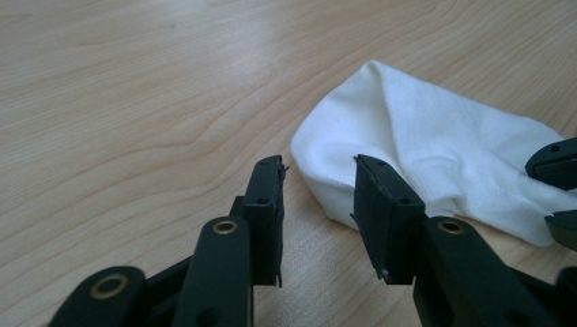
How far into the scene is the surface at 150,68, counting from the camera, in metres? 0.172 m.
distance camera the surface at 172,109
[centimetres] 15.5 cm.
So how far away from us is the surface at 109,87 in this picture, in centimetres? 16.2 cm.
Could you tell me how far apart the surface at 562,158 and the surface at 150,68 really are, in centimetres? 20.7 cm.
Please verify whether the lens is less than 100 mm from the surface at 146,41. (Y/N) N.
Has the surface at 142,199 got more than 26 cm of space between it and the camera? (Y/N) N.
